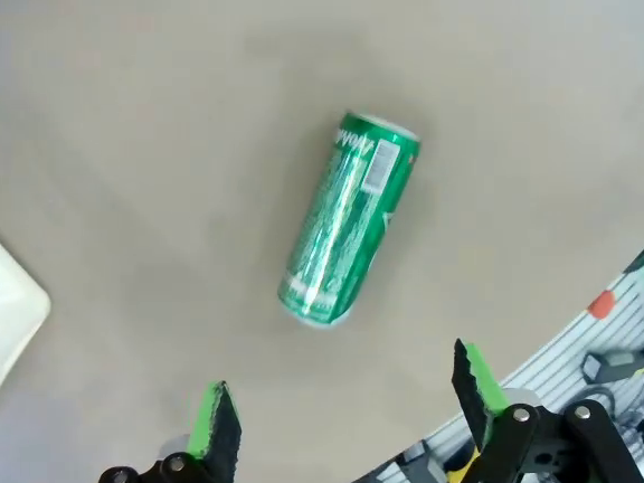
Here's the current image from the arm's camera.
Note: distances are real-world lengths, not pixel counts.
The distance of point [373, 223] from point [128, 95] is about 18.7 centimetres.
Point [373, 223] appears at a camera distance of 23.7 centimetres.
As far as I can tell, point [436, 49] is 25.4 centimetres from the camera.
